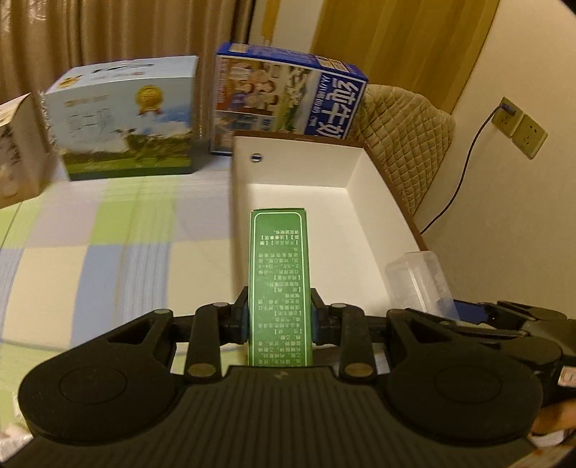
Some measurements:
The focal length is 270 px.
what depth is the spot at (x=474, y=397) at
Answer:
about 4.0 cm
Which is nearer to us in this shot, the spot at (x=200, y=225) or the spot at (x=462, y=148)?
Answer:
the spot at (x=200, y=225)
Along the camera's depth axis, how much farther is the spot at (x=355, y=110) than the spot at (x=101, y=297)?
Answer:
about 17.1 cm
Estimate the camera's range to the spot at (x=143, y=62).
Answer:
about 36.6 cm
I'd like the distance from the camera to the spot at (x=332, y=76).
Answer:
about 42.0 cm
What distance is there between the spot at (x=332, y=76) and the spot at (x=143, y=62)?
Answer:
about 34.3 cm
